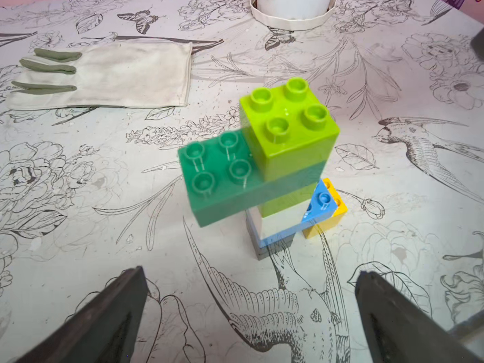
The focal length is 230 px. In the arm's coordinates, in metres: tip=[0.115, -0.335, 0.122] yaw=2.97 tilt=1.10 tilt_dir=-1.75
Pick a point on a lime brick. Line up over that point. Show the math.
Lime brick: pixel (290, 127)
Where the gripper would land: (249, 309)
Gap right in the image ~ 0.013 m
Gap up in the image ~ 0.046 m
Image right, in the arm's axes = (cos(yaw), sin(yaw)) = (cos(2.97), sin(2.97)) = (-0.985, 0.171)
Image up, in the arm's axes = (-sin(yaw), cos(yaw)) = (-0.171, -0.985)
Move = gap right * image right + gap up * image up = 0.013 * (-0.985, 0.171) + 0.046 * (-0.171, -0.985) = (-0.021, -0.043) m
Target = tip + move = (0.115, -0.335) + (-0.021, -0.043) = (0.094, -0.378) m
Length of the move = sqrt((-0.021)**2 + (-0.043)**2) = 0.048 m
Lined up already (within 0.02 m)? 0.048 >= 0.02, so no
